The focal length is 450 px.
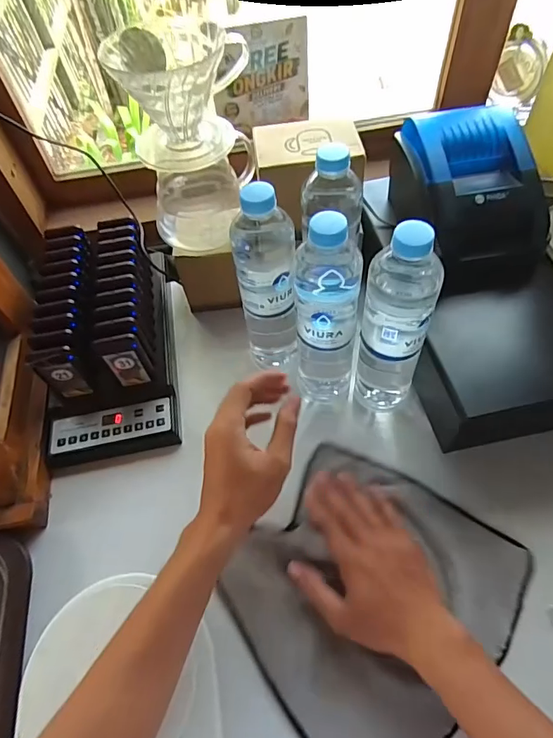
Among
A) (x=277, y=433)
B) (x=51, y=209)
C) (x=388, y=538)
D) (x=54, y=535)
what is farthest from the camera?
(x=51, y=209)

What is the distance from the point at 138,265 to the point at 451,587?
0.480 meters

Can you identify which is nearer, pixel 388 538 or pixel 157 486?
pixel 388 538

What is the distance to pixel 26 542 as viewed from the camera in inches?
17.96

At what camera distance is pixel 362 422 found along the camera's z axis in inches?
20.30

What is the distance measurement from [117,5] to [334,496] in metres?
2.686

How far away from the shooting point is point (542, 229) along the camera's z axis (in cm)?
46.1

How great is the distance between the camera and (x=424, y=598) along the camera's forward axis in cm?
37.5

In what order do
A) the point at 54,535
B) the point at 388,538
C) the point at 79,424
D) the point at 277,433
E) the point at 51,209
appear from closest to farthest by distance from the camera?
the point at 277,433 < the point at 388,538 < the point at 54,535 < the point at 79,424 < the point at 51,209

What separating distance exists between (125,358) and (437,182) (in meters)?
0.377

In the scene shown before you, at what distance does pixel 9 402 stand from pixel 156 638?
0.310 metres

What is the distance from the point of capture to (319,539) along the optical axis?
0.419 m

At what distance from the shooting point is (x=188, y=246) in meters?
0.540

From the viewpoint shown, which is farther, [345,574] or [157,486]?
[157,486]

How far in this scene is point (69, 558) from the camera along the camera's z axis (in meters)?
0.454

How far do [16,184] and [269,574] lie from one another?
1.933 ft

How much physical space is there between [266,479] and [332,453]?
149 millimetres

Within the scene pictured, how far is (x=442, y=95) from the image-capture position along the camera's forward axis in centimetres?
65.1

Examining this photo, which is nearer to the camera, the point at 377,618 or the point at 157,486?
the point at 377,618

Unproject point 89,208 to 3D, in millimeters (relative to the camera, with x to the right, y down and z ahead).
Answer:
(-312, -267, 751)

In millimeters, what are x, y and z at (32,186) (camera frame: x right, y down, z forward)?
(-352, -264, 651)

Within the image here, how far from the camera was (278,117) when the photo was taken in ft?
2.357

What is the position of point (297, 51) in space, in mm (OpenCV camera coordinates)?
(30, -458, 650)
